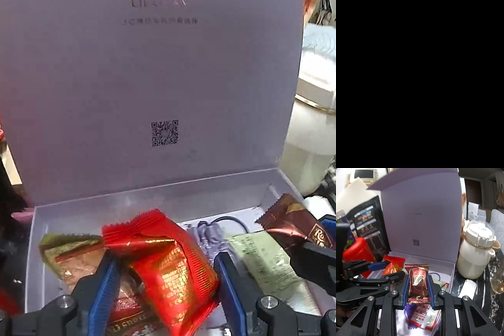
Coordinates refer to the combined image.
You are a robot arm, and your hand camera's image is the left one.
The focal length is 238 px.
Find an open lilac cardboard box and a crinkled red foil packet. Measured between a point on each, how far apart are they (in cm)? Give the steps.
Open lilac cardboard box: at (150, 200), depth ≈ 19.5 cm
Crinkled red foil packet: at (169, 273), depth ≈ 9.5 cm
Gap in the image plane ≈ 3.2 cm
Depth gap = 19.5 - 9.5 = 10.0 cm
Total distance = sqrt(gap in the image plane^2 + depth gap^2) = sqrt(3.2^2 + 10.0^2) = 10.5 cm
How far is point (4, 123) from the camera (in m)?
0.125
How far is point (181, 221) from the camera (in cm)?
22.2
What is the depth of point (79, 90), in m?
0.127
